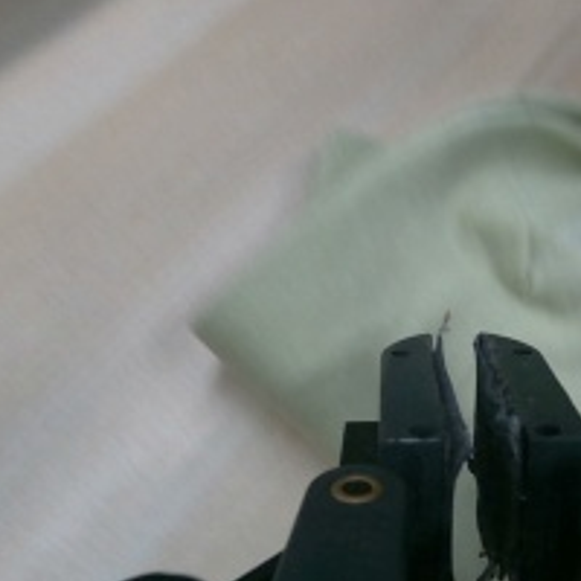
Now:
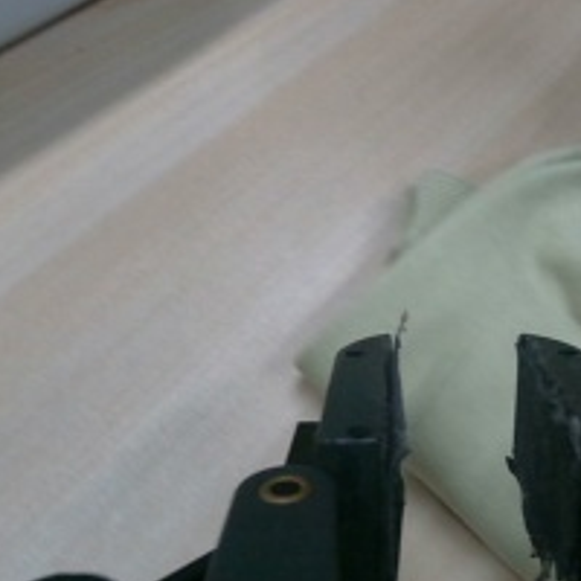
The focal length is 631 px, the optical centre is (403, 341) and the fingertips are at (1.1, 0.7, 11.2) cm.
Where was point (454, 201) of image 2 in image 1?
[371, 161]
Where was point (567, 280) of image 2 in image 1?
[493, 244]
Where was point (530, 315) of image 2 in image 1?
[453, 283]
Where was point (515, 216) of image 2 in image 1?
[437, 176]
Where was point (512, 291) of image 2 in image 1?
[433, 258]
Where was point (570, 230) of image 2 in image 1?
[497, 190]
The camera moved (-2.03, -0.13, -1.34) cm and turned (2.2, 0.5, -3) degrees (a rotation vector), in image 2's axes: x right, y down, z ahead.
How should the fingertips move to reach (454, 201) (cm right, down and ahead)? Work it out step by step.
In image 1: (371, 161)
Lens distortion: small
Without the rotation = (371, 161) rotated by (-2.2, -0.5, 3) degrees = (375, 185)
Shift in x = 375 − 454 = -79 px
Pixels from centre = 375 − 403 = -28 px
Depth = (focal length × move right − pixels from centre × move ahead) ÷ shift = (631 × (-2.03) − (-28) × (-1.34)) ÷ (-79) = (-1280.93 − 37.52) ÷ (-79) = -1318.45 ÷ (-79) = 16.7 cm
Right of the camera = (x − centre x) × depth ÷ focal length = (454 − 403) × 16.7 ÷ 631 = 1.3 cm
Down from the camera = (y − centre y) × depth ÷ focal length = (201 − 341) × 16.7 ÷ 631 = -3.7 cm
Offset = (right, down, depth) − fingertips = (1.3, -3.7, 16.7) − (1.1, 0.7, 11.2) = (0.2, -4.4, 5.5) cm
Would the fingertips close on that exact spot? no
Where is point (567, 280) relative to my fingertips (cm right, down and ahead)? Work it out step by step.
In image 1: (493, 244)
Lens distortion: small
Without the rotation = (493, 244) rotated by (-2.2, -0.5, 3) degrees = (491, 273)
Shift in x = 491 − 567 = -76 px
Pixels from centre = 491 − 403 = 88 px
Depth = (focal length × move right − pixels from centre × move ahead) ÷ shift = (631 × (-2.03) − 88 × (-1.34)) ÷ (-76) = (-1280.93 − (-117.92)) ÷ (-76) = -1163.01 ÷ (-76) = 15.3 cm
Right of the camera = (x − centre x) × depth ÷ focal length = (567 − 403) × 15.3 ÷ 631 = 4.0 cm
Down from the camera = (y − centre y) × depth ÷ focal length = (280 − 341) × 15.3 ÷ 631 = -1.5 cm
Offset = (right, down, depth) − fingertips = (4.0, -1.5, 15.3) − (1.1, 0.7, 11.2) = (2.9, -2.2, 4.1) cm
Would the fingertips close on that exact spot? no
